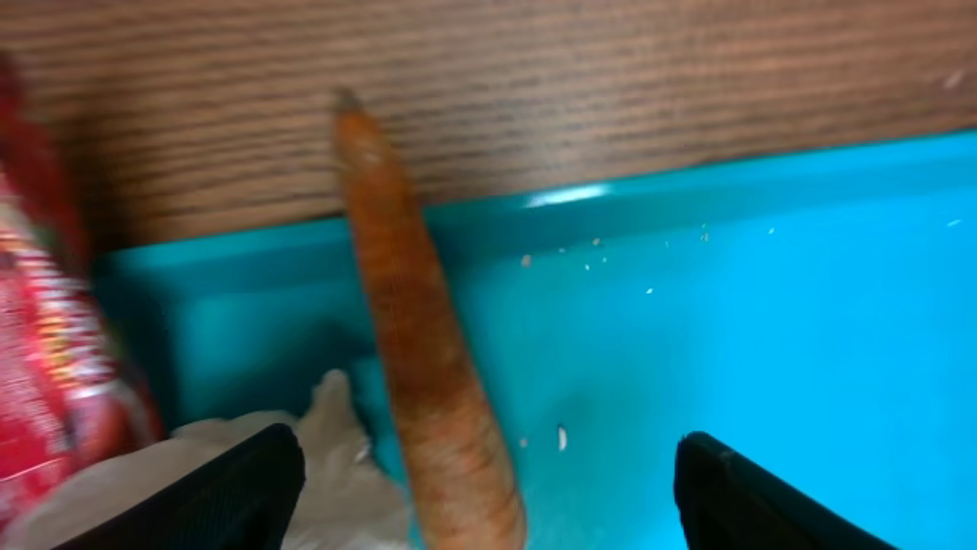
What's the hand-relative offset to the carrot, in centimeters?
left by 0.7 cm, down by 1.4 cm and forward by 1.3 cm
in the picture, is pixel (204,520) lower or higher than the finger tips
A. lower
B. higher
A.
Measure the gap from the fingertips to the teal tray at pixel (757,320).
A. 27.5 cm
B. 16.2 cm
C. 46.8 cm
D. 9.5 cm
D.
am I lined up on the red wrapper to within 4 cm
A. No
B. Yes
A.
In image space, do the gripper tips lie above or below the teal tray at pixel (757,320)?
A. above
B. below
B.
